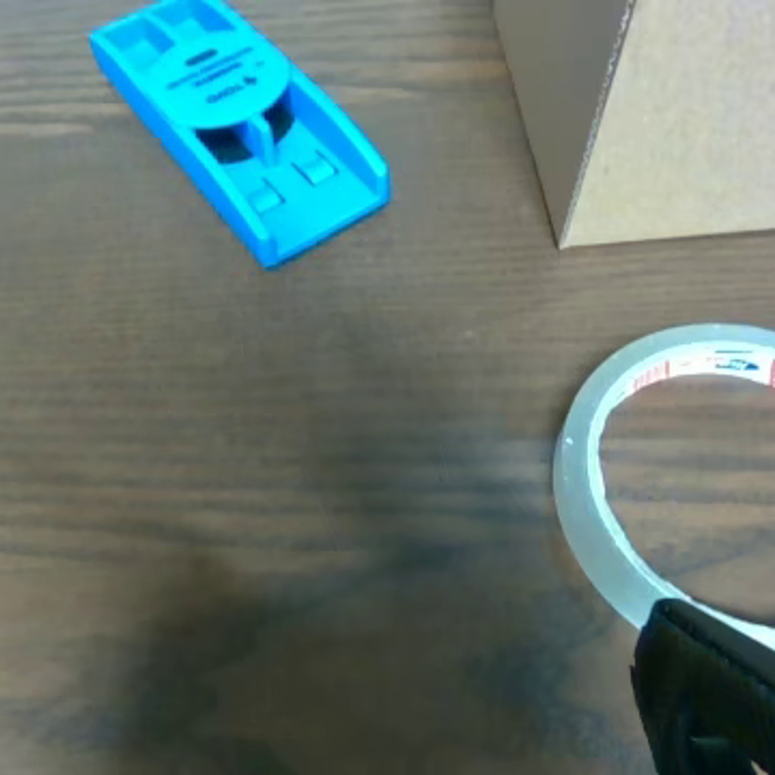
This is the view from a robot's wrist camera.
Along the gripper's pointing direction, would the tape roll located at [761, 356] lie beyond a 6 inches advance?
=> no
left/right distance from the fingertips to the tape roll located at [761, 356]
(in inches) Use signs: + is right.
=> +5.0
